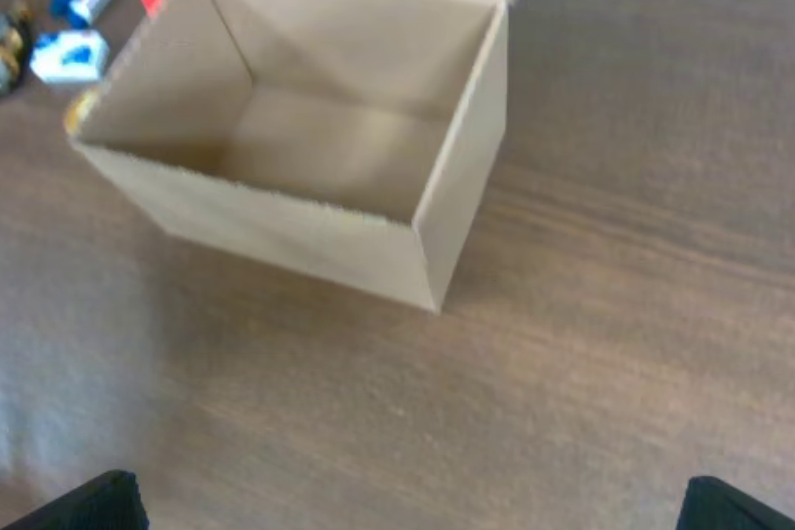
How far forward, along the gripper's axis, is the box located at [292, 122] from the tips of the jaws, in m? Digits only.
0.339
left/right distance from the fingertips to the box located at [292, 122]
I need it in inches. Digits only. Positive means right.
-3.5
